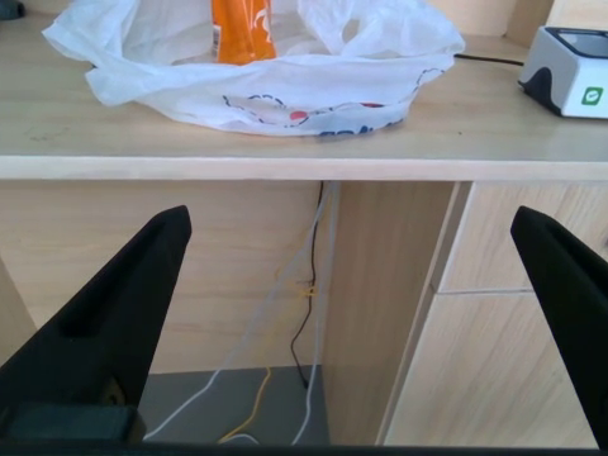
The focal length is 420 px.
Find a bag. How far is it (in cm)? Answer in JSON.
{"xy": [261, 76], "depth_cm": 30.9}
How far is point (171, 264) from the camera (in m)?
0.116
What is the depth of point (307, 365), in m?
1.206
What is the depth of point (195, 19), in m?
0.418
